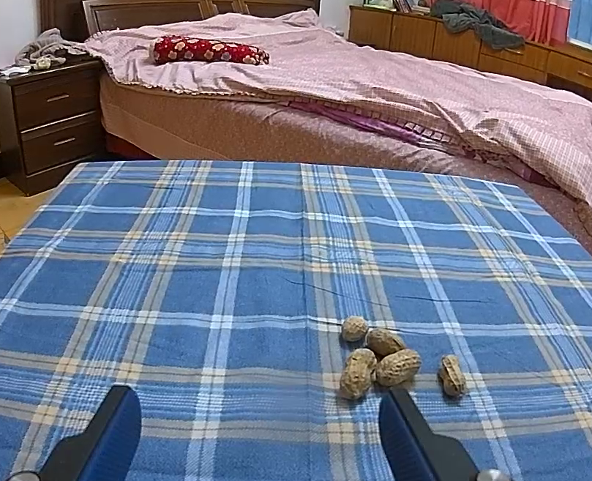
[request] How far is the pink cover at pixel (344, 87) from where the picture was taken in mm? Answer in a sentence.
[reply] From the lens, the pink cover at pixel (344, 87) is about 1213 millimeters away.
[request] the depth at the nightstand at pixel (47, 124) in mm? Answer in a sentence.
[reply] The camera's distance to the nightstand at pixel (47, 124) comes out to 1587 millimeters.
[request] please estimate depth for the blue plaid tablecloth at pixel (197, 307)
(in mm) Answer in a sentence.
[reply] The blue plaid tablecloth at pixel (197, 307) sits 283 millimeters from the camera.
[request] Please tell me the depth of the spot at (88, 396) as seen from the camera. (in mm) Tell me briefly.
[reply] The depth at the spot at (88, 396) is 207 millimeters.
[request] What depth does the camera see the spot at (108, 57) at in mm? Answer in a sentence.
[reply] Seen from the camera, the spot at (108, 57) lies at a depth of 1668 millimeters.
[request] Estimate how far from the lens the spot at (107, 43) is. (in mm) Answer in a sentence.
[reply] The spot at (107, 43) lies at roughly 1736 millimeters from the camera.
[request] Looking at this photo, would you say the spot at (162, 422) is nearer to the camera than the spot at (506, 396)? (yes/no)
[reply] Yes
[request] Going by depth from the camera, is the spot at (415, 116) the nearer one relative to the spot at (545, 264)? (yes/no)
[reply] No
